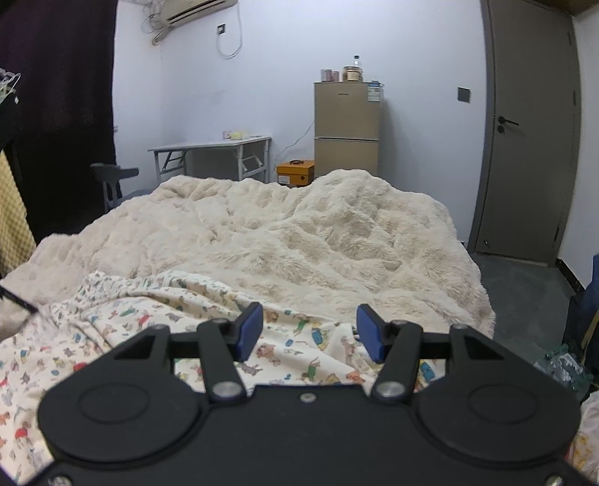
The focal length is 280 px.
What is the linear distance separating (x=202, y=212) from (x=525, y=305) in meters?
1.702

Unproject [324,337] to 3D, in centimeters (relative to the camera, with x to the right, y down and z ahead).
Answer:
(1.6, 9.7, 27.8)

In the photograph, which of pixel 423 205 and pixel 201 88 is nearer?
pixel 423 205

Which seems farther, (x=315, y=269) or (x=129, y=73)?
(x=129, y=73)

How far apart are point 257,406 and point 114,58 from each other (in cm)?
288.1

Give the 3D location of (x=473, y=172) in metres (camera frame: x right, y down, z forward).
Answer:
(1.131, -0.495, 1.631)

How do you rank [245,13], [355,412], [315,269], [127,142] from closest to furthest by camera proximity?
[355,412] → [315,269] → [245,13] → [127,142]

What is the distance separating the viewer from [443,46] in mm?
1339

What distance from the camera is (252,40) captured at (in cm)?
179.4

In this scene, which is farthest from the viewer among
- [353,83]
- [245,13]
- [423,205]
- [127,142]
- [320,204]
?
[127,142]

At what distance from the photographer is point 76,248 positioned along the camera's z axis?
688 mm

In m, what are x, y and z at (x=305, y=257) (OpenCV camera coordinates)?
(-0.006, 0.023, 0.517)

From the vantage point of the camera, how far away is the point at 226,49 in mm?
1893

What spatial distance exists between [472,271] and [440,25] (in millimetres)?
1792

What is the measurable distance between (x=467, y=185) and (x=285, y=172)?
1.272 m

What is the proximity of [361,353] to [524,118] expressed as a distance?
6.308ft

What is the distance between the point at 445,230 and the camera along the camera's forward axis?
0.616 meters

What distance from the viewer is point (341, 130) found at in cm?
152.6

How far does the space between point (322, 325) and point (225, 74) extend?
7.945ft

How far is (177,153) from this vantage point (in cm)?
227.5

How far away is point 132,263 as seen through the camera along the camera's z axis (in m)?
0.657

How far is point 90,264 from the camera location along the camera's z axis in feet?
2.061

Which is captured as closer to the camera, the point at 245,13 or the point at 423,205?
the point at 423,205
